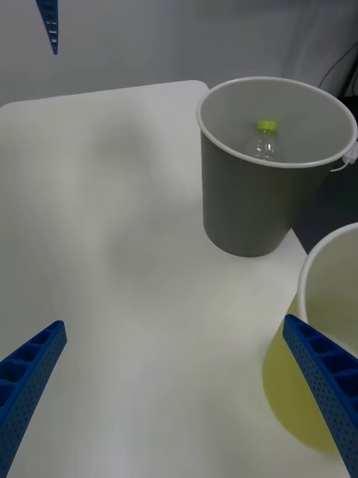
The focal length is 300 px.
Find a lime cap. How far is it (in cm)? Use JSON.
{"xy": [261, 125], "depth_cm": 48.2}
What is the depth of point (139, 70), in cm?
165.8
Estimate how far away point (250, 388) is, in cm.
40.1
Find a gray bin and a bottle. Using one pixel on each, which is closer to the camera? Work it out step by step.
Gray bin: at (242, 205), depth ≈ 40.6 cm
Bottle: at (266, 143), depth ≈ 51.6 cm
Depths: 40.6 < 51.6
Closer: gray bin
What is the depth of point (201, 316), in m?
0.463
